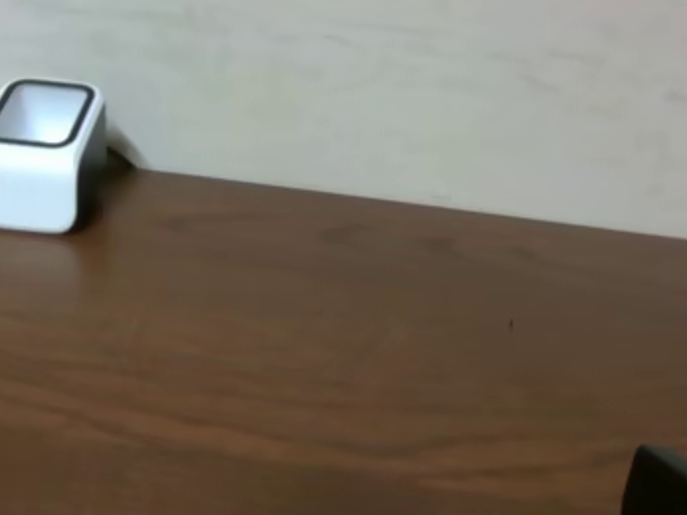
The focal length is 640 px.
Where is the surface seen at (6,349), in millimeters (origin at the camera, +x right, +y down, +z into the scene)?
(-191, 52, 346)

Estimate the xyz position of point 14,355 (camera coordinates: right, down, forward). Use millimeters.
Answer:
(-185, 55, 344)

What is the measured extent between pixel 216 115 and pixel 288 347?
0.28 metres

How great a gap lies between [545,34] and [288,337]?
0.35 metres

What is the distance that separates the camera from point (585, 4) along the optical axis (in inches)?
21.69

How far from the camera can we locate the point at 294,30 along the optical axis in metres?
0.56

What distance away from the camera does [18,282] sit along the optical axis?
1.330ft

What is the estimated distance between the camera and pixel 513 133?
0.60 metres

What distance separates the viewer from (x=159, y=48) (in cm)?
56.5

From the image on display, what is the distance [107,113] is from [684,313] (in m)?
0.52

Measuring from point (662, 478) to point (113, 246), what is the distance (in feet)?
1.45

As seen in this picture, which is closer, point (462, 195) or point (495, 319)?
point (495, 319)

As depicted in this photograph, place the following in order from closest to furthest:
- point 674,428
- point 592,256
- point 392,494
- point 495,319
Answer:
point 392,494, point 674,428, point 495,319, point 592,256

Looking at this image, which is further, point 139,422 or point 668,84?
point 668,84

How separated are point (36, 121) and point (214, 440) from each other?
1.055ft

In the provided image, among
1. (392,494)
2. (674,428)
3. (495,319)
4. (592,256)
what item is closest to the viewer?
(392,494)

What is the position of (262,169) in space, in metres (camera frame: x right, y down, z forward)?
(-0.079, -0.085, 0.618)

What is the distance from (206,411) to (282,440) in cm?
4.4

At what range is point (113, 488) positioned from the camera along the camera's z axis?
28.2 cm

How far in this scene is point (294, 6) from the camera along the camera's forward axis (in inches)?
21.63

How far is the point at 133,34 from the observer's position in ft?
1.83

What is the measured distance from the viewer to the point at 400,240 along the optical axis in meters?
0.55

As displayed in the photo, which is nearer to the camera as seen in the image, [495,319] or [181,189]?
[495,319]
